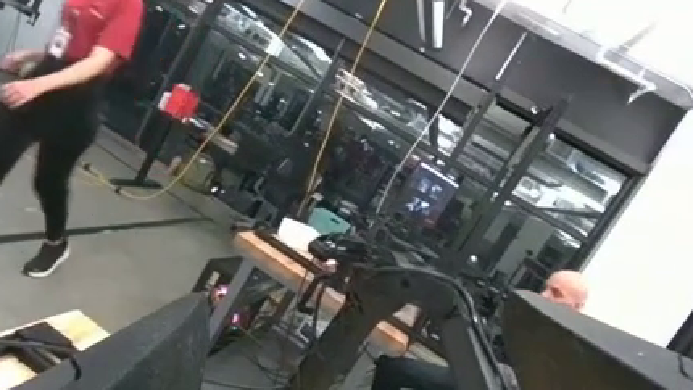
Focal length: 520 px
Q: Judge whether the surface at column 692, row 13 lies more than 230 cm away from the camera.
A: Yes.
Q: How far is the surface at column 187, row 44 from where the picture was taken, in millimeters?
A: 4961 mm.
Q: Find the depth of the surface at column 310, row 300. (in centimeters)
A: 188.8 cm.
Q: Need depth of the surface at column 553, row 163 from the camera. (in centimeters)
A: 462.9 cm.
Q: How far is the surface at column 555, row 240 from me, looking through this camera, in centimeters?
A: 460.5 cm.
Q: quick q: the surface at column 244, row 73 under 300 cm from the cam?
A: No.
